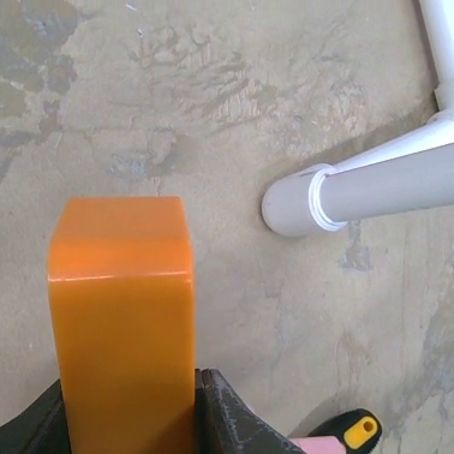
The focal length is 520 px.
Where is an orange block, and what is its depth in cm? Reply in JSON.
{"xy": [120, 255], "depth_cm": 10.1}
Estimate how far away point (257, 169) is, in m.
0.31
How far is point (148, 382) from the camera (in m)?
0.11
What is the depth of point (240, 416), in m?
0.11
